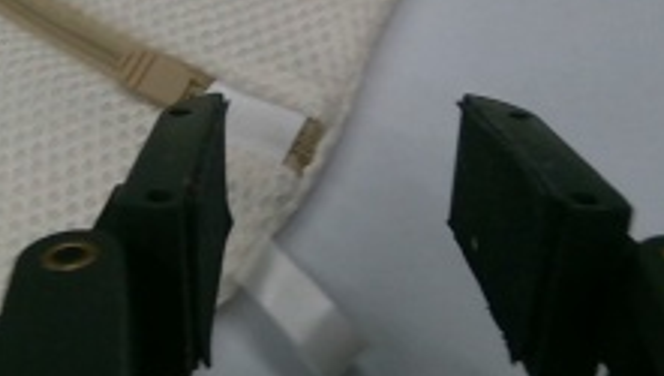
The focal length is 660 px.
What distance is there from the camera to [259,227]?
0.136 m

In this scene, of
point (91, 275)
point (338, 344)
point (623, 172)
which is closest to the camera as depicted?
point (91, 275)

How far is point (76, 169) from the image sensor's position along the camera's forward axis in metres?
0.134

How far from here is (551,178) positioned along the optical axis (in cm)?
7.9

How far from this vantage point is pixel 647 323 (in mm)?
67

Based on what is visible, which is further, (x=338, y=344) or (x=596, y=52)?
(x=596, y=52)

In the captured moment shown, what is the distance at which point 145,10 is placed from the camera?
162mm

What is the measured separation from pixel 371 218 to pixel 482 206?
0.051 metres

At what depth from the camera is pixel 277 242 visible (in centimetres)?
14.2

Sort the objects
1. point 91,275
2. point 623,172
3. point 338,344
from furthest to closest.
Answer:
point 623,172
point 338,344
point 91,275

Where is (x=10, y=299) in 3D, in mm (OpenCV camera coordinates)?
(-30, 10, 61)

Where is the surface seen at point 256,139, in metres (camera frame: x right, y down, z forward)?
(-0.017, -0.011, 0.147)

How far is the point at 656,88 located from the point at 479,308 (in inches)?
2.90

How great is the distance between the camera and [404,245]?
14.2cm

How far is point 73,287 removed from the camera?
62mm

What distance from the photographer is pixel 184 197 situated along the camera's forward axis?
2.85 inches

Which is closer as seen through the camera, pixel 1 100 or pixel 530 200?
pixel 530 200

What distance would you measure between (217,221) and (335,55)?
0.264 feet

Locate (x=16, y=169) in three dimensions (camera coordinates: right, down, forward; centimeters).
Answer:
(-6.8, -0.4, 13.7)

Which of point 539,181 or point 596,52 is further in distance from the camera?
point 596,52

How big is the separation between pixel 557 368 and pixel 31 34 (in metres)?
0.146

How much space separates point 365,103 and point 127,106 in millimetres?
57
